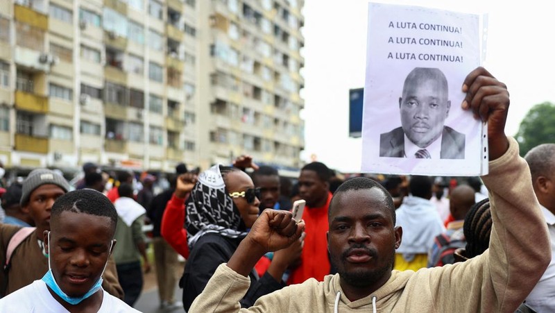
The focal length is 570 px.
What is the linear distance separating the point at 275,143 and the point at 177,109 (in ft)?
62.2

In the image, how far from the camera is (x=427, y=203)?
618 centimetres

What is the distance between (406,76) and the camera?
85.3 inches

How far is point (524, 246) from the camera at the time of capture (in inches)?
81.6

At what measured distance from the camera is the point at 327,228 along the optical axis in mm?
4914

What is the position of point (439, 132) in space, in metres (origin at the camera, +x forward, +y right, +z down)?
(2.15, 0.61, -0.09)

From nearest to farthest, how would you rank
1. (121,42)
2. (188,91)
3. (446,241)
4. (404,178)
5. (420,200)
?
(446,241) < (420,200) < (404,178) < (121,42) < (188,91)

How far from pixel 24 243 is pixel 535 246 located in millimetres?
3018

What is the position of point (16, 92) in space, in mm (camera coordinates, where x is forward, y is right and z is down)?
(32094, -14696, -3591)

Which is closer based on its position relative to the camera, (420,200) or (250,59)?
(420,200)

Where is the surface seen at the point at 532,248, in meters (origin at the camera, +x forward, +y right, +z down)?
(2.08, 0.93, 0.33)

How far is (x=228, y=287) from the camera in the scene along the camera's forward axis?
2.30m

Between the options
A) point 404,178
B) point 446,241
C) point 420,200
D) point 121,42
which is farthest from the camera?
point 121,42

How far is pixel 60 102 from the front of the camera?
35.6 metres

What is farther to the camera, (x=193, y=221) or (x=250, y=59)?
(x=250, y=59)

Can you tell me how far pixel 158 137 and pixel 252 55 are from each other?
17.5 metres

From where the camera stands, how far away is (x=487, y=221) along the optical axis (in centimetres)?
296

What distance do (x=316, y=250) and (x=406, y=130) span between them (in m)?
2.81

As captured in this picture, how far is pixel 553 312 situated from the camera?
2734mm

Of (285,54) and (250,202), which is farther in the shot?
(285,54)

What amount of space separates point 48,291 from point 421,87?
186 cm

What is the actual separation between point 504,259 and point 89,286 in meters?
1.77

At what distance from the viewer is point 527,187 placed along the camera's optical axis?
207 cm
